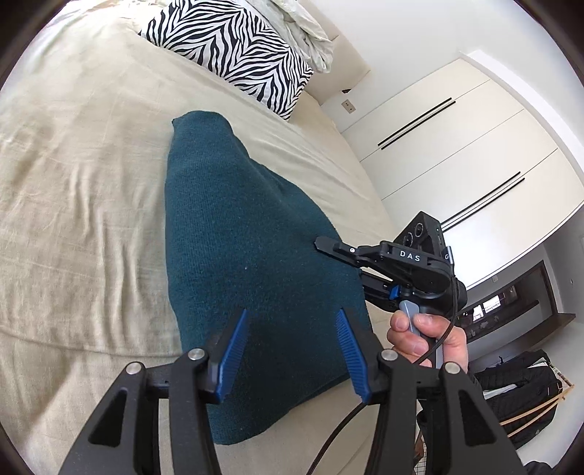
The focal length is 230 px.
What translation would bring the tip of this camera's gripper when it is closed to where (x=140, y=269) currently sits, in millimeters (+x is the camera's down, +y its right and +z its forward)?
(-21, -119, 16)

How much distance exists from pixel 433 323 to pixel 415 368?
146 millimetres

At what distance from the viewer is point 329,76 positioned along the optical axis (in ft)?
4.784

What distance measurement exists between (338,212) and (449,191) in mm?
1527

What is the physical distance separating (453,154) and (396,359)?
2.084 meters

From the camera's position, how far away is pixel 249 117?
0.440 meters

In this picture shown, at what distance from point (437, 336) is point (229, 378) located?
20.4 centimetres

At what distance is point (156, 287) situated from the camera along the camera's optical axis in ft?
0.494

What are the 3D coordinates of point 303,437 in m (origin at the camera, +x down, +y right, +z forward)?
(0.189, 0.012, 0.170)

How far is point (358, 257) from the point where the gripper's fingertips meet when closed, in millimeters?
113

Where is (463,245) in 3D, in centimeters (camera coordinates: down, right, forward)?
(-5.2, 131.3, 134.0)

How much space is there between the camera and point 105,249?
127mm

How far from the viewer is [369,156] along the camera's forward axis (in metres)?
1.972

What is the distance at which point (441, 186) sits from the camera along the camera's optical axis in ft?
4.856

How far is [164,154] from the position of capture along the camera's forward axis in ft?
0.689

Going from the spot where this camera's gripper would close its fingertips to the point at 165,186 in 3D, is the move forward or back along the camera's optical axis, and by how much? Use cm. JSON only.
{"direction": "forward", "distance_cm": 4.6}

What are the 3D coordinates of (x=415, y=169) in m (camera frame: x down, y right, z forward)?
(-0.728, 1.087, 1.649)

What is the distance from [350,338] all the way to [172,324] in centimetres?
13.1

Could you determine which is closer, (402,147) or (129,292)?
(129,292)

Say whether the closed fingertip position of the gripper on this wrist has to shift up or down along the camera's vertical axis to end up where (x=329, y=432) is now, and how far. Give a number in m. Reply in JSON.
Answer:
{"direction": "down", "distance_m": 0.175}

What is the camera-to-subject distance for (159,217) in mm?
178

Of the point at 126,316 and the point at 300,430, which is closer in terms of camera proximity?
the point at 126,316

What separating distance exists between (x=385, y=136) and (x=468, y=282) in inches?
61.15

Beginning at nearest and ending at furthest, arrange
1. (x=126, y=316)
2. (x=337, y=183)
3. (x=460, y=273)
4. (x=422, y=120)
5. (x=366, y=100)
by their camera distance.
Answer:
(x=126, y=316), (x=337, y=183), (x=460, y=273), (x=422, y=120), (x=366, y=100)

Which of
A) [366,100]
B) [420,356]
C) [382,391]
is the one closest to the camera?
[382,391]

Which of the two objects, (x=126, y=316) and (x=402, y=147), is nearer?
(x=126, y=316)

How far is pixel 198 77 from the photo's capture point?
0.366m
